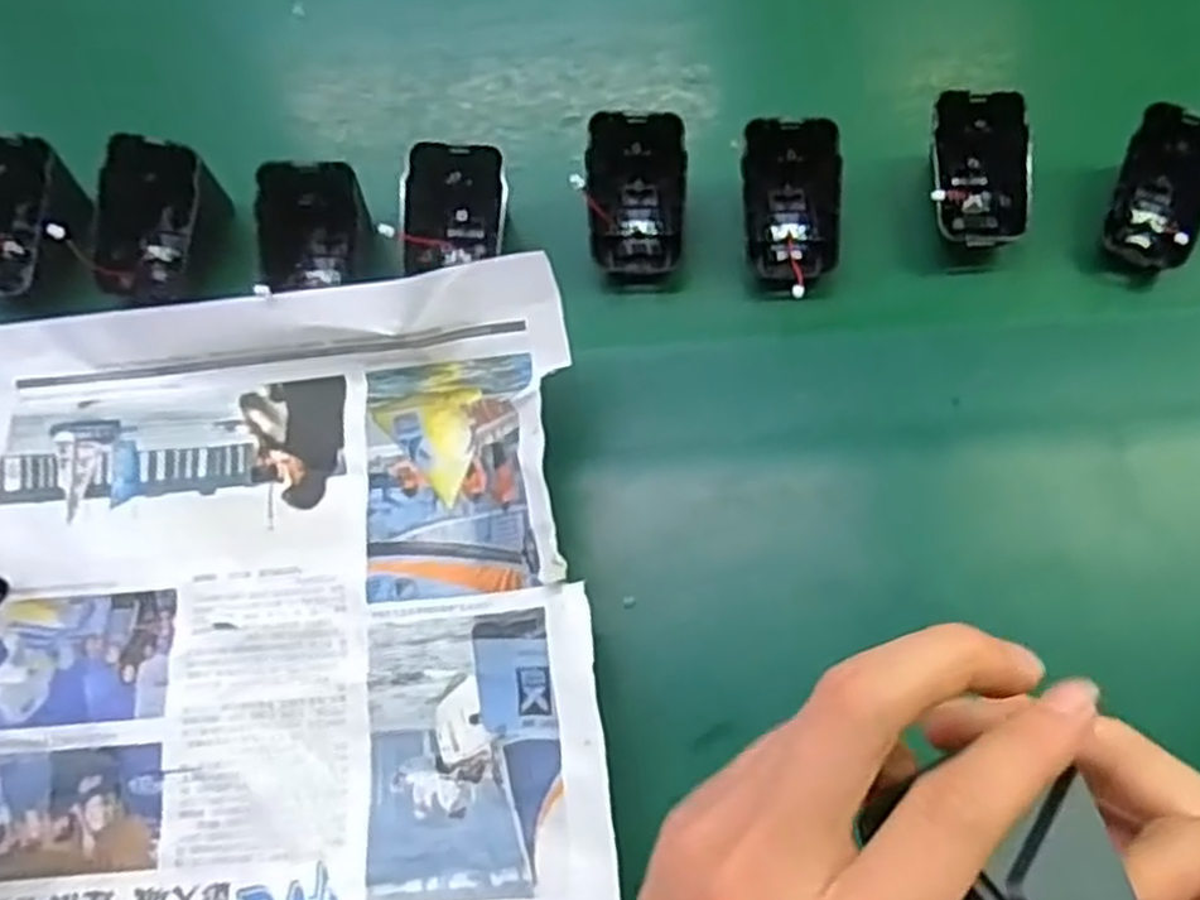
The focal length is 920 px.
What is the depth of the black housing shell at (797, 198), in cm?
42.5
